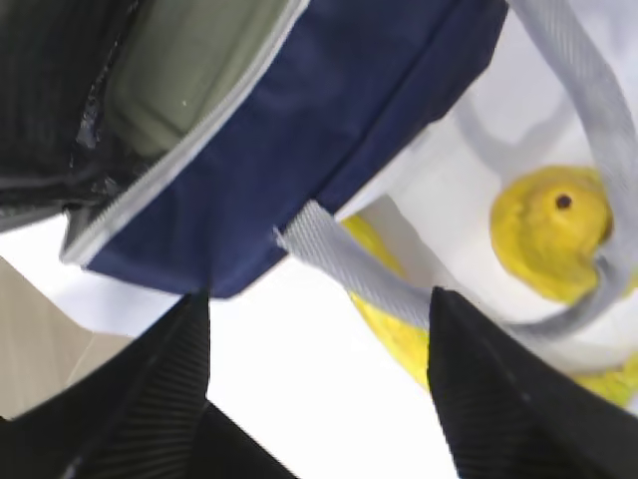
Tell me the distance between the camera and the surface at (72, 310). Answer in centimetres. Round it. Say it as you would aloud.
Thirty-seven centimetres
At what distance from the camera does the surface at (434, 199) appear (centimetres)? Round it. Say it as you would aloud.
Twenty-seven centimetres
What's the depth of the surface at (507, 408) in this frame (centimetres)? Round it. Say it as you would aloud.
Eight centimetres
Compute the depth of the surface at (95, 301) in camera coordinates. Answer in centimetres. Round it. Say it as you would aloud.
Thirty-six centimetres
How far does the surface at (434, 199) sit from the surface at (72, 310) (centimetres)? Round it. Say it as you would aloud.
Twenty-eight centimetres
